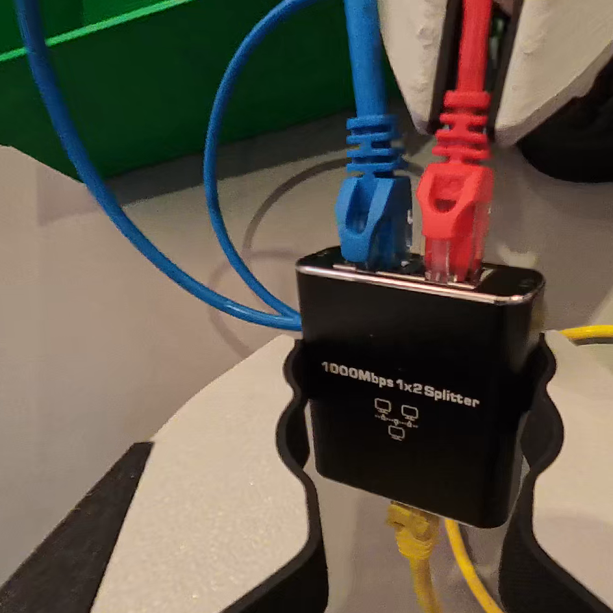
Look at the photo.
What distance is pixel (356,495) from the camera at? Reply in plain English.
The distance between the lens and pixel (356,495) is 10.3 inches.
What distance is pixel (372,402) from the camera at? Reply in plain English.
The distance between the lens and pixel (372,402) is 4.7 inches.
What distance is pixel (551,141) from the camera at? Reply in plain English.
The distance between the lens and pixel (551,141) is 10.3 inches.
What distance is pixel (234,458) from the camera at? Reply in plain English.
The distance between the lens and pixel (234,458) is 3.5 inches.
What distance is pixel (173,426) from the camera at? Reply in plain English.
The distance between the lens and pixel (173,426) is 3.9 inches.
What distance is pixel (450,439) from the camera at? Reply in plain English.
The distance between the lens and pixel (450,439) is 4.3 inches.
